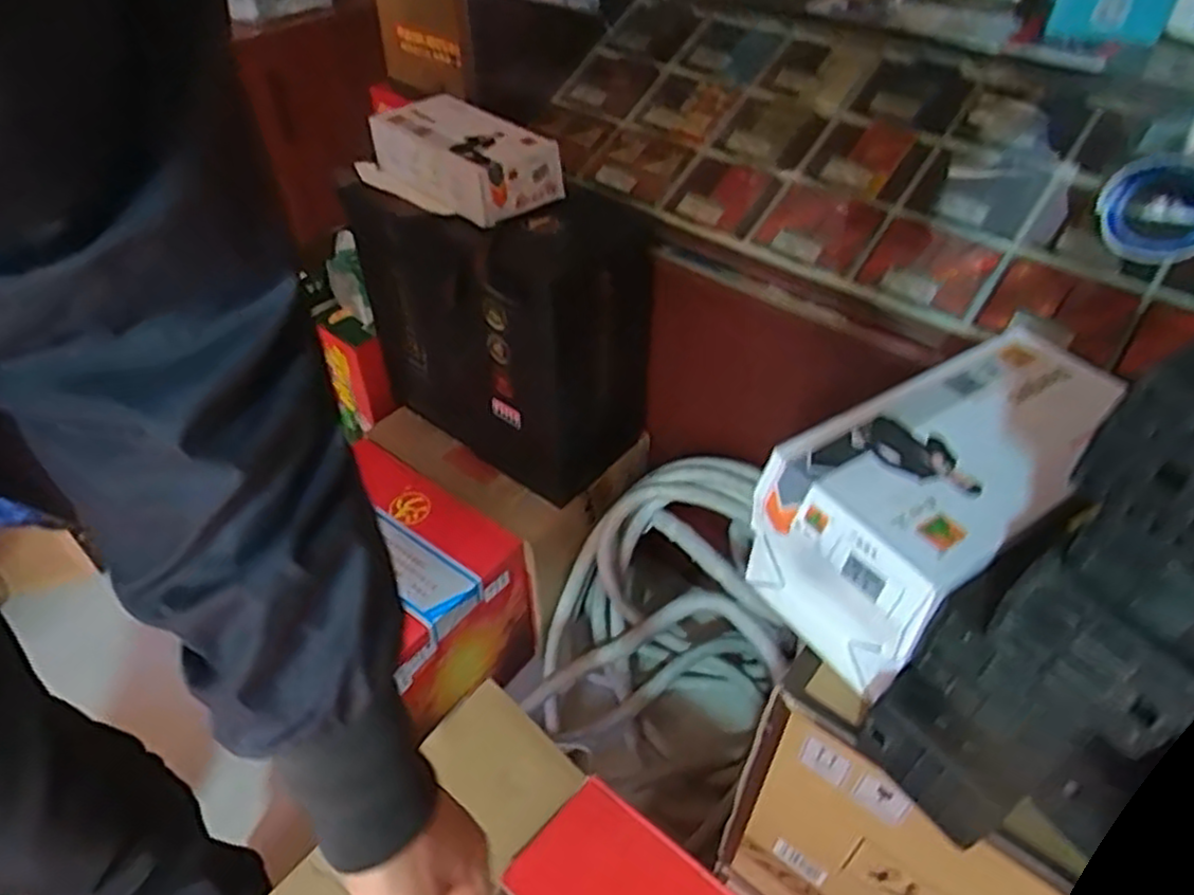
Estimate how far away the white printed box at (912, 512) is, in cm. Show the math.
Edge pixels: (1047, 340), (782, 620)
Physical size ≈ 24.9 cm
Apparent size = √((1047 - 782)² + (620 - 340)²) = 386 px
Focal length ≈ 740 px
Depth = focal length · physical size / apparent size = 740 · 24.9 / 386 = 47.7 cm
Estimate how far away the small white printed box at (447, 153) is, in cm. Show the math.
Edge pixels: (371, 116), (561, 199)
Physical size ≈ 25.4 cm
Apparent size = √((561 - 371)² + (199 - 116)²) = 207 px
Depth = focal length · physical size / apparent size = 740 · 25.4 / 207 = 90.8 cm
